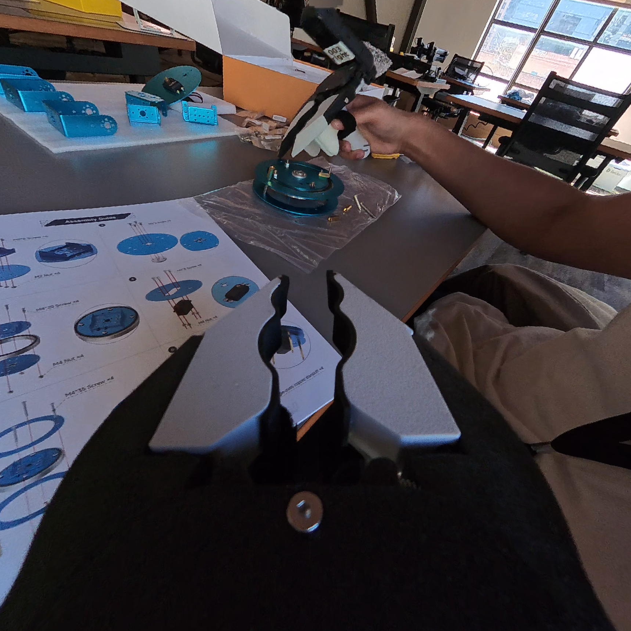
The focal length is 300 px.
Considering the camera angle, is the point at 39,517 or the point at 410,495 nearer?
the point at 410,495

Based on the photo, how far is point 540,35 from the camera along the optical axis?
4.29 metres

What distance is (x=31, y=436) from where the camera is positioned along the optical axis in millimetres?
148

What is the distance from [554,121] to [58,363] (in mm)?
2568

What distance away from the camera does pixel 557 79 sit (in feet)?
5.41

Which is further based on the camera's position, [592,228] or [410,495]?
[592,228]

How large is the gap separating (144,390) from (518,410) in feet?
1.06

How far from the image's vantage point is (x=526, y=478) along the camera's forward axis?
6.0 cm

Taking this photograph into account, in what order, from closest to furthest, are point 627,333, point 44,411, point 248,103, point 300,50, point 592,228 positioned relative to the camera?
point 44,411, point 627,333, point 592,228, point 248,103, point 300,50

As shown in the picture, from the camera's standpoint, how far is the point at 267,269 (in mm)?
283

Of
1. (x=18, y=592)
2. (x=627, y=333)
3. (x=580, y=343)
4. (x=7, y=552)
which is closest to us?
(x=18, y=592)

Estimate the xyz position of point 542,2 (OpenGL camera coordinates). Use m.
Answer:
(3.250, 4.513, -4.137)

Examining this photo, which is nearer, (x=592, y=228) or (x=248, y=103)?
(x=592, y=228)

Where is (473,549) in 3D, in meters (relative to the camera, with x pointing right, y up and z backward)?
(0.024, -0.036, -0.047)

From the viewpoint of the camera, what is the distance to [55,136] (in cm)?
36.5

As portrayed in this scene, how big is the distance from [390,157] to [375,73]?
20.0 centimetres

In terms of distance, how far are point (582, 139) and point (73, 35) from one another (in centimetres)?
250.3

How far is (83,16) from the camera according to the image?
1003mm

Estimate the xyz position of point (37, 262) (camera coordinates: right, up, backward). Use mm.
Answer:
(-214, 42, -223)

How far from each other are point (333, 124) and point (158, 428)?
455 millimetres

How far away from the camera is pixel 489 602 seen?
43mm

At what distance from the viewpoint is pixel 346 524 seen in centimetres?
4.9

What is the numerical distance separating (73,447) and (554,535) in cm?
19.2
